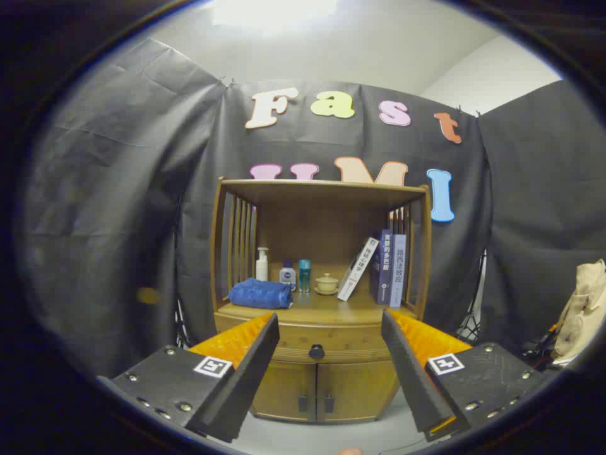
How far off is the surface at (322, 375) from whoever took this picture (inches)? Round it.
17 in
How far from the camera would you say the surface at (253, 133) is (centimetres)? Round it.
95 cm
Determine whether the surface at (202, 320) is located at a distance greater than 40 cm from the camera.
yes
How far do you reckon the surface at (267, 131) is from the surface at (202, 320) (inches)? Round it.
44 in
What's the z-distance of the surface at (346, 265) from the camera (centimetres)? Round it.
81 cm
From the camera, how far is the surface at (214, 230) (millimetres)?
492 mm
